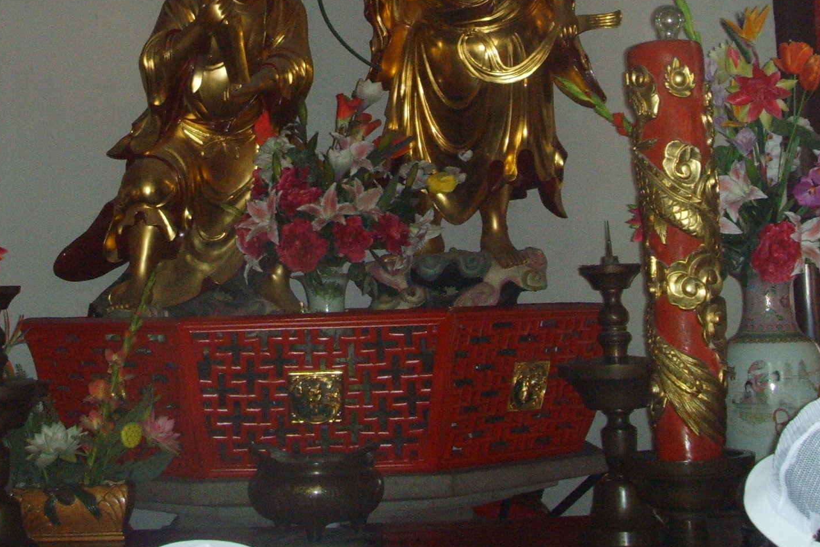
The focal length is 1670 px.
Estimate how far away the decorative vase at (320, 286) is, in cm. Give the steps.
Edges: (299, 280), (348, 280)
Actual span: about 14.0 cm
Span in the image = 348 - 299 = 49 px
Distance = focal length * actual span / span in the image = 1670 * 14.0 / 49 = 477.1 cm
